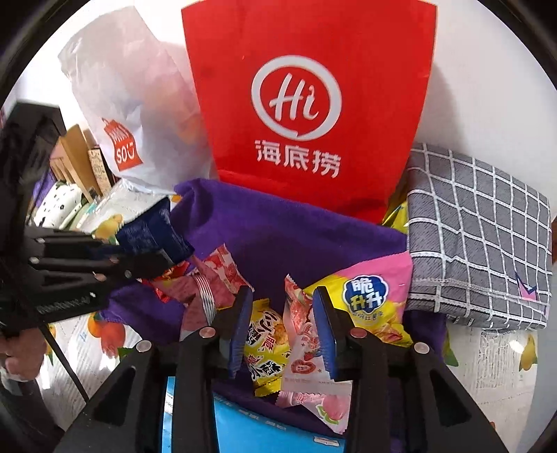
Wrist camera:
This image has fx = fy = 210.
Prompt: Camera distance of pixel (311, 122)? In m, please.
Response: 0.174 m

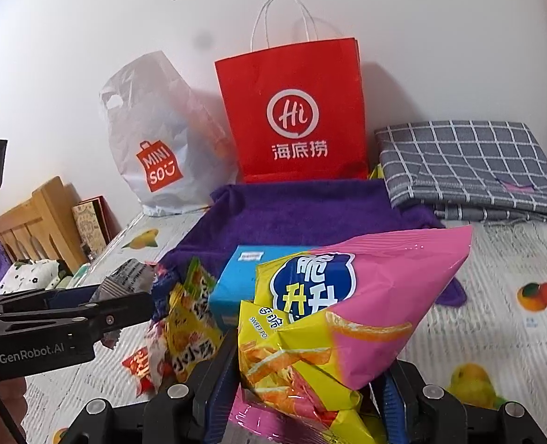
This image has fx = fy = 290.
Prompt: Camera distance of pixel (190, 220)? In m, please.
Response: 0.537 m

